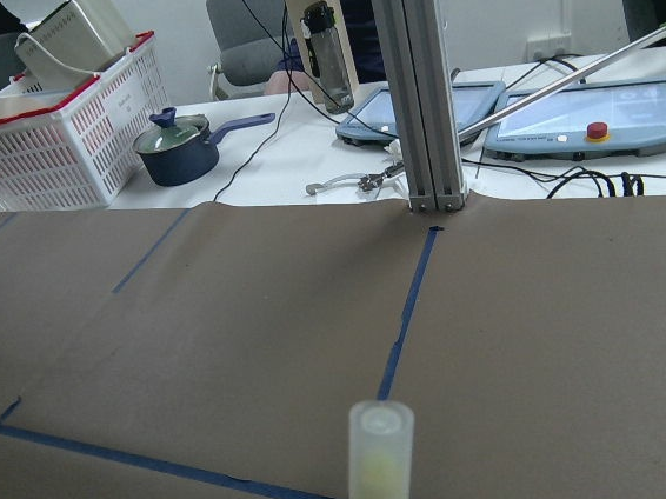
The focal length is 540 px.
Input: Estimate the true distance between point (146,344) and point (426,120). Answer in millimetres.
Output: 400 millimetres
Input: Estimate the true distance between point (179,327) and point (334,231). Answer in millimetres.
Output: 224 millimetres
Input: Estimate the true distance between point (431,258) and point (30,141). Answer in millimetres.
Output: 860 millimetres
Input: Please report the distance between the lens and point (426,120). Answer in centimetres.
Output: 59.4 centimetres
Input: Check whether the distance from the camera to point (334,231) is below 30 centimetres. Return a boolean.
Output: False
